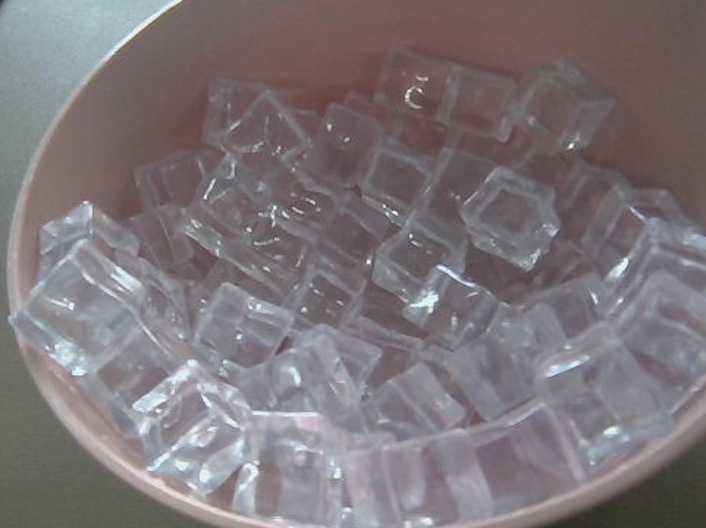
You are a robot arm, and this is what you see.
[INFO] the ice at (510,216) width estimate: 3 centimeters
[INFO] the ice at (510,216) depth estimate: 21 centimeters
